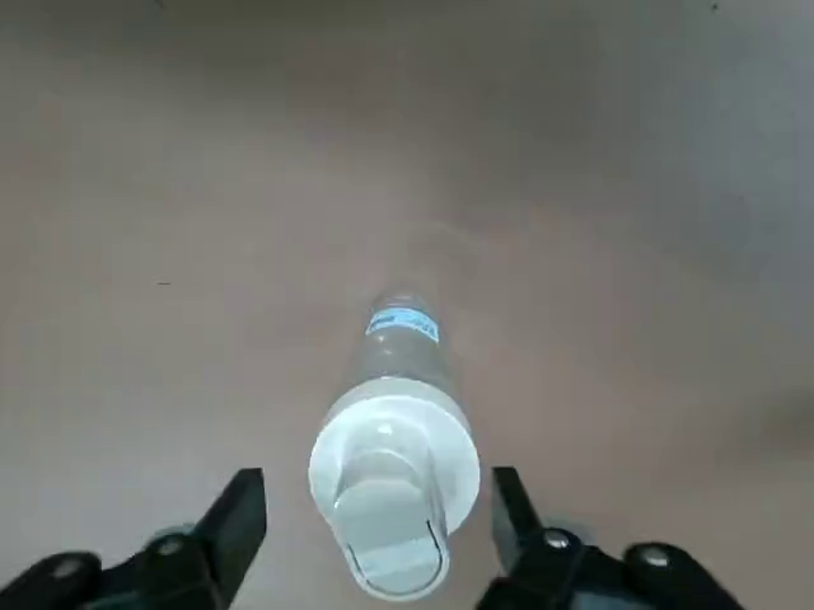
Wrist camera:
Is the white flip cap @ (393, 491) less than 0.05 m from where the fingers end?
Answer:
Yes.
